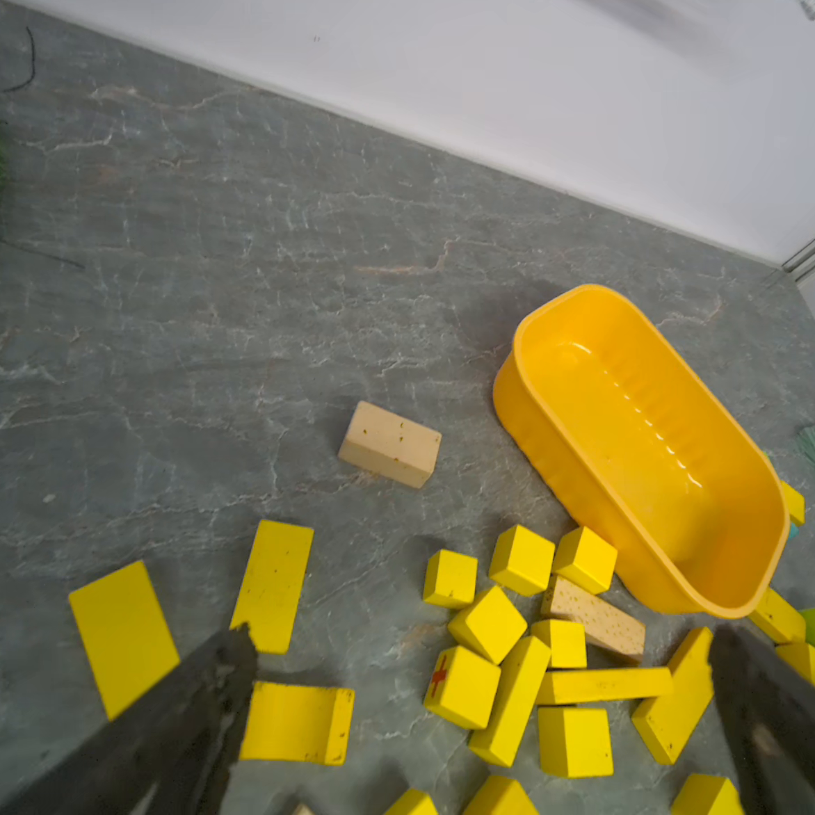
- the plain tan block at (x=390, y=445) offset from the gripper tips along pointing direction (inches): 8
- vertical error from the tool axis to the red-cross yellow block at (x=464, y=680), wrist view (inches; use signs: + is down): 6
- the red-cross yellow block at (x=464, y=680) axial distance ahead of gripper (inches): 4
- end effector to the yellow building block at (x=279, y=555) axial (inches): 5
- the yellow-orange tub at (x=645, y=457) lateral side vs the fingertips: right
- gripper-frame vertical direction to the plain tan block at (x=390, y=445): down
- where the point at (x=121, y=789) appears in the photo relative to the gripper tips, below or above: below
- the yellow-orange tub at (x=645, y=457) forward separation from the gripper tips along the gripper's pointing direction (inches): 11
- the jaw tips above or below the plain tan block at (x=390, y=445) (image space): below
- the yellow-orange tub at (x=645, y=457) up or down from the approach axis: down
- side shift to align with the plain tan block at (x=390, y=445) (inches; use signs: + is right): -2
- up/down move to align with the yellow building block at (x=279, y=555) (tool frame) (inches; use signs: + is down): 4
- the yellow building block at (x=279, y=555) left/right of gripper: left
